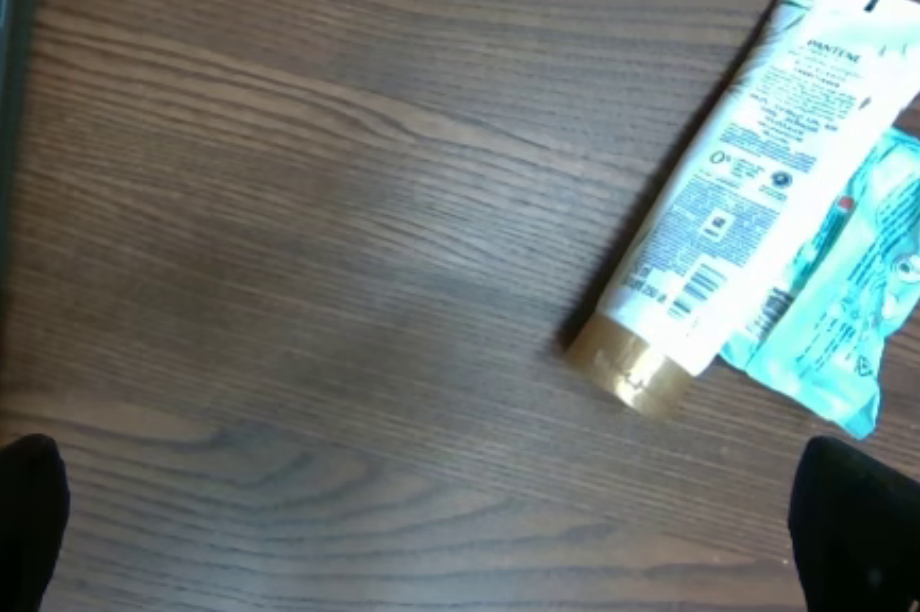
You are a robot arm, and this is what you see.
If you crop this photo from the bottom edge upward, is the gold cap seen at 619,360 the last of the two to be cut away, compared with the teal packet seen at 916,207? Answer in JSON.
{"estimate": "no"}

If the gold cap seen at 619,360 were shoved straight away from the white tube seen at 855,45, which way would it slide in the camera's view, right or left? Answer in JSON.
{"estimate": "left"}

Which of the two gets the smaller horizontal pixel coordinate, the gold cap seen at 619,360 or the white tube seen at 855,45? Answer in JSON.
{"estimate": "the gold cap"}

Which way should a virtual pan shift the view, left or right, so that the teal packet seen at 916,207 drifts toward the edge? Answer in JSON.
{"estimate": "left"}

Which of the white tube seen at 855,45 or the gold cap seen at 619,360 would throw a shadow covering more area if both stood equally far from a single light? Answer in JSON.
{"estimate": "the white tube"}

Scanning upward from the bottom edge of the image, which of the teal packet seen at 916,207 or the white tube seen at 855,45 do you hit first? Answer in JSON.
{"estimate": "the teal packet"}

